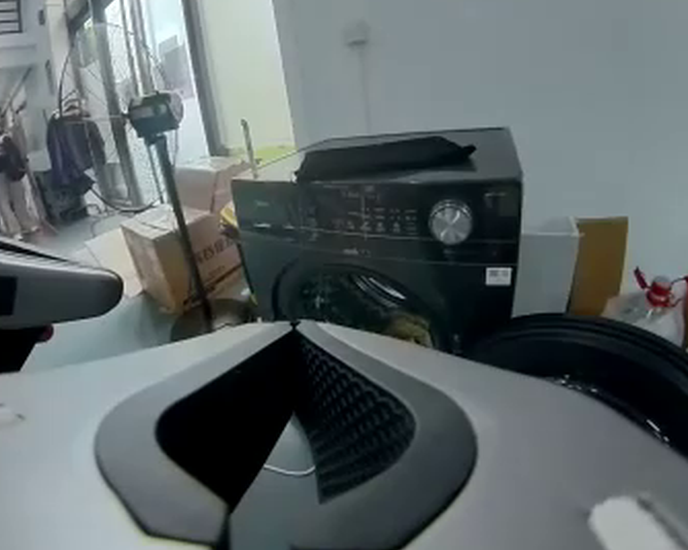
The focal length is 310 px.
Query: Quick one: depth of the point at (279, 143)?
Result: 1.725 m
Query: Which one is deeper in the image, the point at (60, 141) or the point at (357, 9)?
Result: the point at (60, 141)
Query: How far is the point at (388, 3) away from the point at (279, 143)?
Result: 1.066 m
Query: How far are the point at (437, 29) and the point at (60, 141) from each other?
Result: 3.590 m
